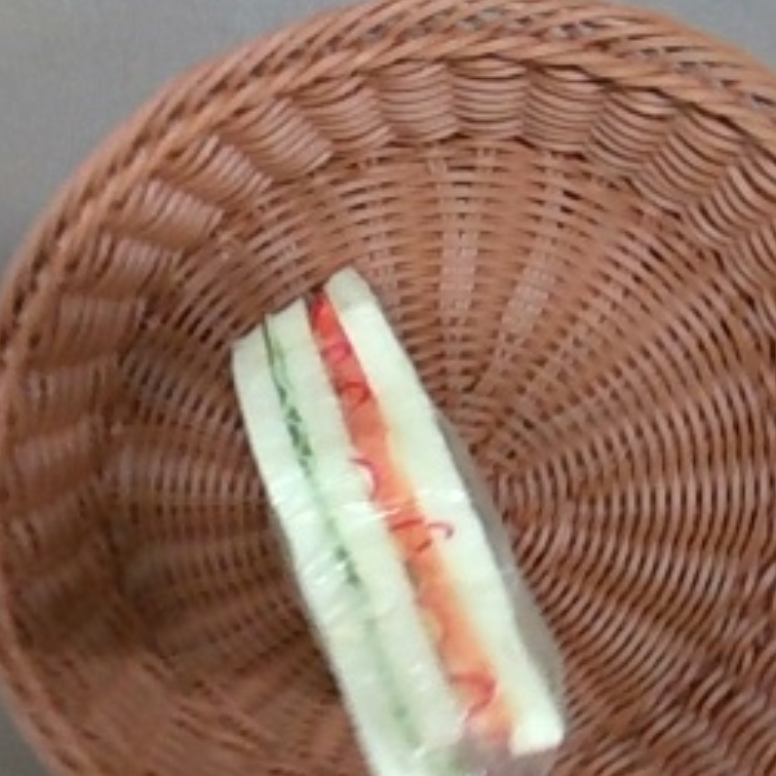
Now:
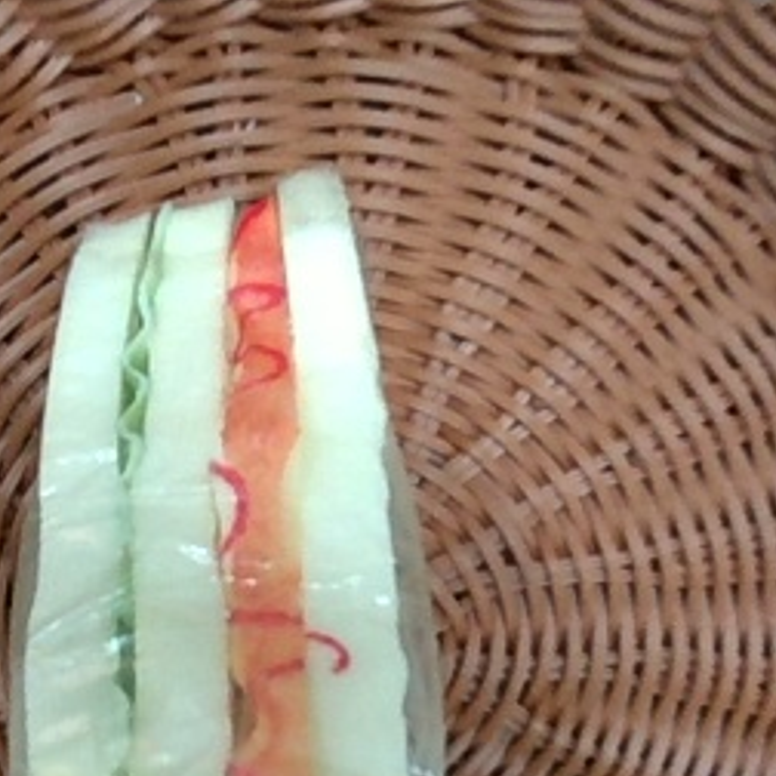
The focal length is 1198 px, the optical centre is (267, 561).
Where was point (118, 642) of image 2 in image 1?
[342, 563]
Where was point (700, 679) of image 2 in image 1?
[670, 444]
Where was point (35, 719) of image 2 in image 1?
[319, 611]
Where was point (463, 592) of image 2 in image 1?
[514, 448]
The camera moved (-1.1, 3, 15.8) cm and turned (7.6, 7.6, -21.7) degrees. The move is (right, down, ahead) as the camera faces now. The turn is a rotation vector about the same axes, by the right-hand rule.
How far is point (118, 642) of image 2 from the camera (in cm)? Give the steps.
In image 1: (342, 563)
Lens distortion: small
Without the rotation = (342, 563) rotated by (-7.6, -7.6, 21.7) degrees = (150, 717)
Disparity in y = 717 − 642 = 75 px
Pixels from centre = 717 − 561 = 156 px
Depth = (focal length × move down − pixels from centre × move ahead) ÷ disparity = (1198 × 3 − 156 × 15.8) ÷ 75 = (3594 − 2464.8) ÷ 75 = 1129.2 ÷ 75 = 15.1 cm
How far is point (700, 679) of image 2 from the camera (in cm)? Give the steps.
In image 1: (670, 444)
Lens distortion: small
Without the rotation = (670, 444) rotated by (-7.6, -7.6, 21.7) degrees = (489, 724)
Disparity in x = 489 − 700 = -211 px
Pixels from centre = 489 − 267 = 222 px
Depth = (focal length × move right − pixels from centre × move ahead) ÷ disparity = (1198 × (-1.1) − 222 × 15.8) ÷ (-211) = (-1317.8 − 3507.6) ÷ (-211) = -4825.4 ÷ (-211) = 22.9 cm
